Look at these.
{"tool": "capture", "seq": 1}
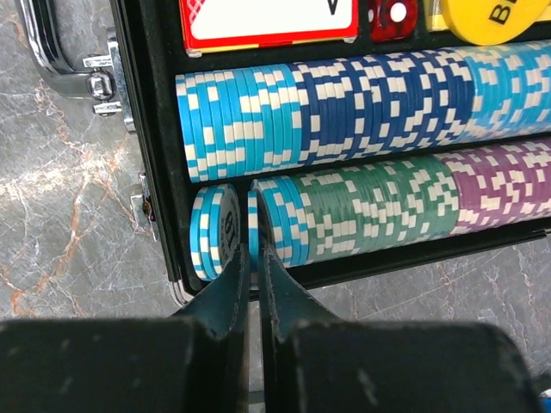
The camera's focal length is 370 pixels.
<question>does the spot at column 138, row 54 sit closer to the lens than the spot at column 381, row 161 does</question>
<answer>Yes</answer>
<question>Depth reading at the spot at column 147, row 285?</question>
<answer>18.7 centimetres</answer>
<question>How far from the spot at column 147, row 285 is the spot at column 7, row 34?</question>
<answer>12.3 centimetres</answer>
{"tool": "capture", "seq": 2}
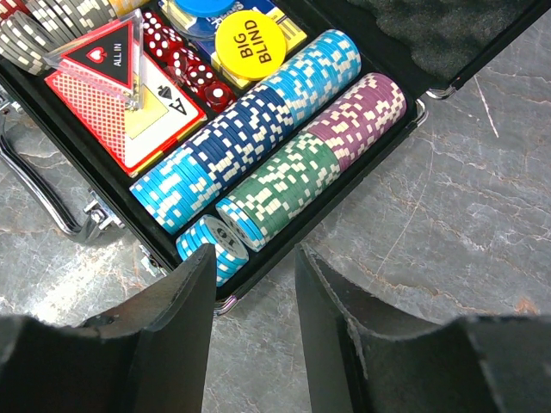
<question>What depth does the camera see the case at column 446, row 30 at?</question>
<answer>23.5 centimetres</answer>
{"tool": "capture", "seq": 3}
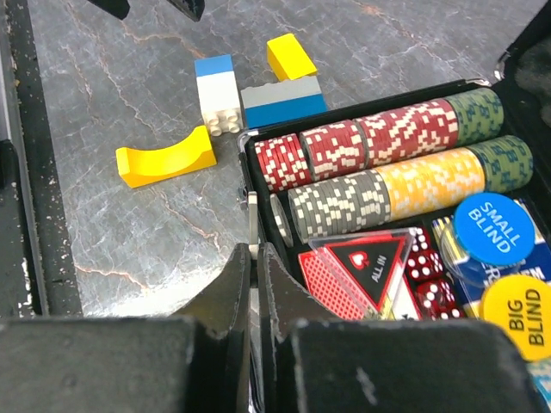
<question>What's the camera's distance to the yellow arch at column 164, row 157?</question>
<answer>30.8 centimetres</answer>
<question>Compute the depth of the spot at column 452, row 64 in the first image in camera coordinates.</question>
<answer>14.2 centimetres</answer>
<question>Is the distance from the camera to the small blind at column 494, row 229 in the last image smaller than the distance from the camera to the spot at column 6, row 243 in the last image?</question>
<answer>Yes</answer>
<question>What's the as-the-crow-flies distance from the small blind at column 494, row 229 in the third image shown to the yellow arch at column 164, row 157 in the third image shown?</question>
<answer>24.9 centimetres</answer>
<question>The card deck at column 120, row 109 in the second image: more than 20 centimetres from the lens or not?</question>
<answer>Yes</answer>
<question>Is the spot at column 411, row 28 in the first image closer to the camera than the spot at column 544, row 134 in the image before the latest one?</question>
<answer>Yes</answer>
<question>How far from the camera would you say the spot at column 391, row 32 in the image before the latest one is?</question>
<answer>26.1 centimetres</answer>
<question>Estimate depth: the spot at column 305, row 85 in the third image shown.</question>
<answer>30.4 centimetres</answer>
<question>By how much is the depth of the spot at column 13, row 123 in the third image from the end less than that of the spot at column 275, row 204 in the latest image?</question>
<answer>10.2 centimetres</answer>
